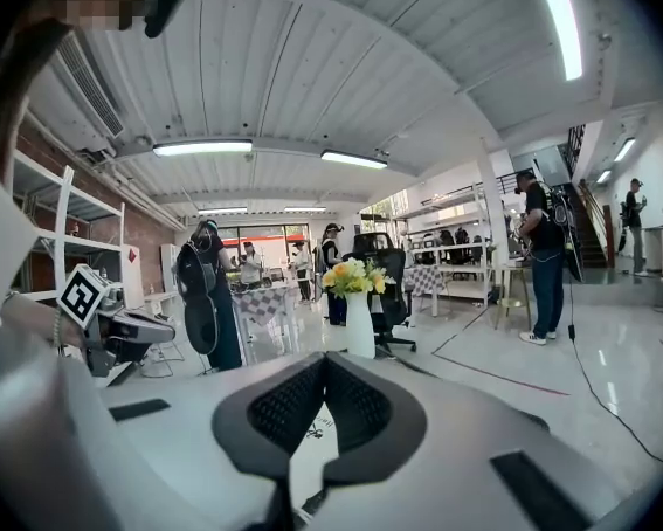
Work out how far the spot at <318, 185> is from the camera's viewpoint. Round it.
Answer: Around 4.1 m
Where along the depth axis is the spot at <418, 280>, counting from the camera? Round it.
Answer: Around 2.3 m
From this vantage point, how far off is the spot at <186, 269>? Round it.
Answer: Around 1.2 m
Is the spot at <192, 223> more remote from the camera than the spot at <389, 257>? (yes/no)
Answer: Yes
